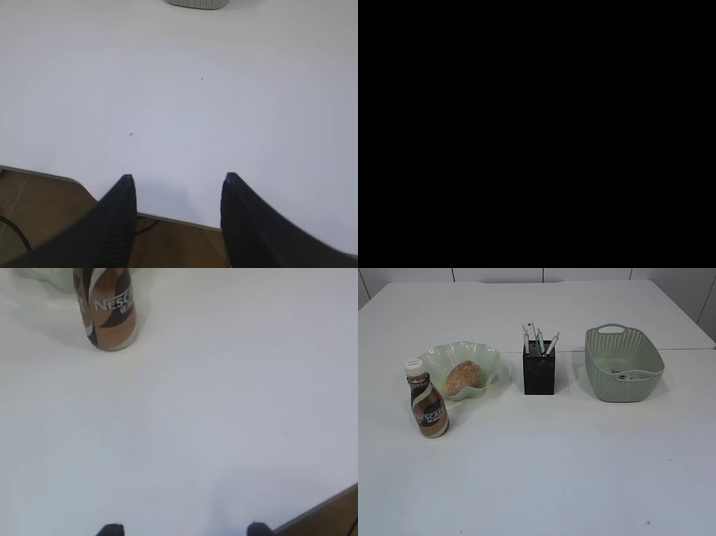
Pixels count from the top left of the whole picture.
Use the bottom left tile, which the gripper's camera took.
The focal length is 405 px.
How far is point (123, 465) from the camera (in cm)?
38.1
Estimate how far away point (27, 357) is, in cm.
45.6
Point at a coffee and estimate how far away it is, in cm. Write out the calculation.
Pixel: (107, 307)
Edge pixels: (80, 308), (132, 299)
Apparent size = √((132 − 80)² + (308 − 299)²) = 53 px
Physical size ≈ 5.4 cm
Depth = focal length × physical size ÷ apparent size = 405 × 5.4 ÷ 53 = 41.3 cm
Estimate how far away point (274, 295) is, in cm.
50.2
